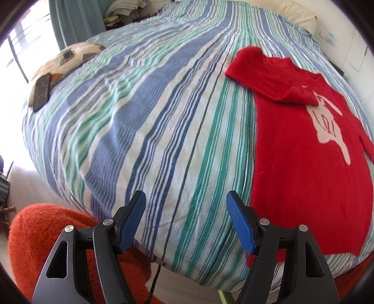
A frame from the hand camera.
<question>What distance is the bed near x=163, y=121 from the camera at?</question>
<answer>182 millimeters</answer>
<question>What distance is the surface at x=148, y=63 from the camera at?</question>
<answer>277 millimeters</answer>
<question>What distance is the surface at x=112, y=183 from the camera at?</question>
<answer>150 millimeters</answer>
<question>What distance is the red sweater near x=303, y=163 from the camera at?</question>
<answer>137 millimeters</answer>
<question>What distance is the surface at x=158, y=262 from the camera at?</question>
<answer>145 millimeters</answer>
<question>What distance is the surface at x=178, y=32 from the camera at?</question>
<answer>431 millimeters</answer>
